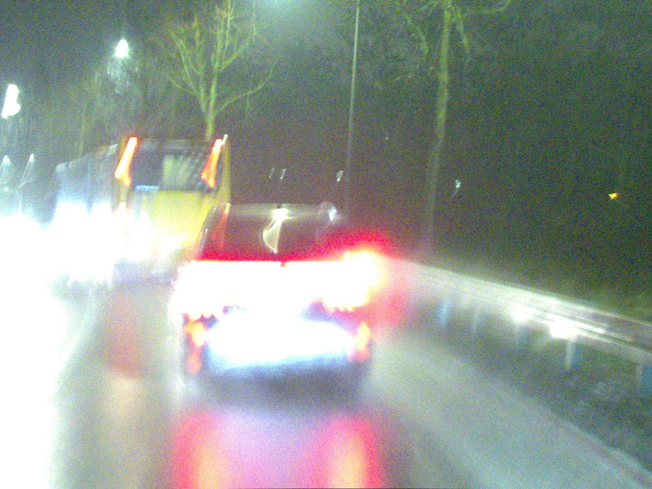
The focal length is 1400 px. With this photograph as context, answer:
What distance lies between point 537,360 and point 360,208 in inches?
128

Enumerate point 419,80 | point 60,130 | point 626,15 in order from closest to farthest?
point 419,80 → point 626,15 → point 60,130

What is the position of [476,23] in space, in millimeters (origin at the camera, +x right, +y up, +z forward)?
(2399, 3494, 22234)

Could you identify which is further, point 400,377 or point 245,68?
point 245,68

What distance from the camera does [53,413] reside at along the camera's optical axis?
11.1 meters

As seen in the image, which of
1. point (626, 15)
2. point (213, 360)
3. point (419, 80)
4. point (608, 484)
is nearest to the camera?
point (608, 484)

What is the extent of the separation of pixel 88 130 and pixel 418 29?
47807 mm

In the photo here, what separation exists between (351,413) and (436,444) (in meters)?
1.91

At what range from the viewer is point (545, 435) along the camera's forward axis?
32.1ft

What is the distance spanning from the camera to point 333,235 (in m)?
11.6

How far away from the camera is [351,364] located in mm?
11471

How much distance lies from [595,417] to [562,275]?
872 inches

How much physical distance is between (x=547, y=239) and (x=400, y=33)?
17.4 meters

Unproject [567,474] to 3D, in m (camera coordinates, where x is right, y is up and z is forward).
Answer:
(1.49, -1.42, 8.63)

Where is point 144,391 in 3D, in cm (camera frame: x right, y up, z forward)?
(-146, -118, 1128)

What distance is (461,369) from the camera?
13.7m

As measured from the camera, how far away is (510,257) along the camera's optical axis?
39.3m

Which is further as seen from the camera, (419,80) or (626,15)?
(626,15)

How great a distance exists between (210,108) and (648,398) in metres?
36.6

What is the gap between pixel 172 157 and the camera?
30.4m

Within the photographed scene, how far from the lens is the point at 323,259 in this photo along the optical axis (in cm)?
1150

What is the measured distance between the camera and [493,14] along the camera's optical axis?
891 inches

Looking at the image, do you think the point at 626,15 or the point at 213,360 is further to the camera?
the point at 626,15
